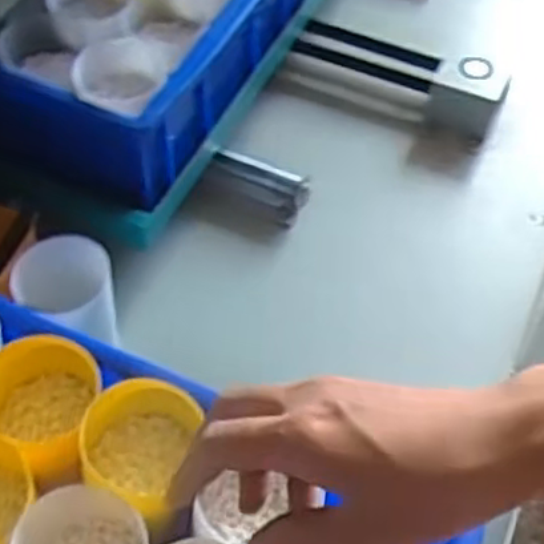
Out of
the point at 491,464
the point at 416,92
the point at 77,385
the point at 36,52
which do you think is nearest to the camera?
the point at 491,464

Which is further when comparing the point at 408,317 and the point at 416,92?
the point at 416,92

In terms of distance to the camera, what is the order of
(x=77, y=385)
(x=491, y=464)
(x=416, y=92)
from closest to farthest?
(x=491, y=464) < (x=77, y=385) < (x=416, y=92)

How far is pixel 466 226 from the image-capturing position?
73.7 centimetres

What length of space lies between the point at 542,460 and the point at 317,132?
0.502m

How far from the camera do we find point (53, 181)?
0.669m

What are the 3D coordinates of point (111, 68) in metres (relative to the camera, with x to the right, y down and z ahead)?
(-0.114, -0.144, 0.625)

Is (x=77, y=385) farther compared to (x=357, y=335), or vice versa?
(x=357, y=335)

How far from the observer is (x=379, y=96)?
81.3 centimetres

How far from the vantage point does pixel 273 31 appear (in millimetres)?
719

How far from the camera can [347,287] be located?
727mm

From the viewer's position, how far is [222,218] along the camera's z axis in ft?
2.406

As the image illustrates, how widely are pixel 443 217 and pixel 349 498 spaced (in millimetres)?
444

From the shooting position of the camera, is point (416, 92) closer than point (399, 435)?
No

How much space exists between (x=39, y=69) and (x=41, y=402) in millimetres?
278

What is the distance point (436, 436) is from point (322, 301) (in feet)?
1.315

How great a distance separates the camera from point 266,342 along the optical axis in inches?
28.24

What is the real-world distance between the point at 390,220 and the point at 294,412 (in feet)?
1.342

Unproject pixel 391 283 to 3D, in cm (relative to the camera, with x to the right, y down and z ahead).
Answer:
(9.8, 1.0, 72.8)

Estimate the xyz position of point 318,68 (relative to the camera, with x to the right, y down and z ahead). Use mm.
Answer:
(43, -188, 812)

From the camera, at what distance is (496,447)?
0.320 meters

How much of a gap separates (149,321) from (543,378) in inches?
16.50

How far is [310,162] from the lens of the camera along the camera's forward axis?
745 mm
